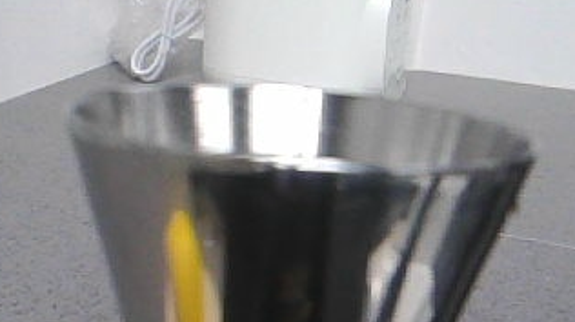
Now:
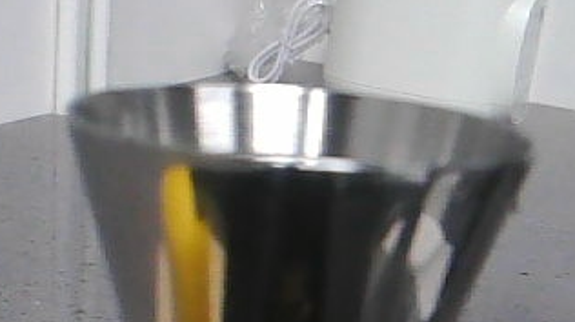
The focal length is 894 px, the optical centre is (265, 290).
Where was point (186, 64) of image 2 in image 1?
[67, 60]
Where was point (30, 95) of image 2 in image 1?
out of view
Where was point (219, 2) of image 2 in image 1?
out of view
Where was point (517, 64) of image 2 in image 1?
[386, 46]
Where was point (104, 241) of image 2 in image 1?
moved
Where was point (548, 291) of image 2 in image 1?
hidden
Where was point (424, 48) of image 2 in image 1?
[294, 37]
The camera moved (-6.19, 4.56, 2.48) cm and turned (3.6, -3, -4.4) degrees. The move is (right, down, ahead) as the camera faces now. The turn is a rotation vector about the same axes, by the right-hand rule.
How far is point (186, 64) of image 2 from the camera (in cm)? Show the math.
In image 1: (67, 60)
Lens distortion: small
Without the rotation = (67, 60) rotated by (-3.6, 3, 4.4) degrees = (134, 109)
Parallax in x = 134 - 186 = -52 px
Pixels from centre = 134 - 265 = -131 px
Depth = (focal length * move right - pixels from centre * move ahead) / parallax = (894 * (-6.19) - (-131) * 2.48) / (-52) = (-5533.86 - (-324.88)) / (-52) = -5208.98 / (-52) = 100.2 cm
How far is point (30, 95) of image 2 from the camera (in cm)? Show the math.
In image 1: out of view, so can't triangulate
Depth: about 78.4 cm
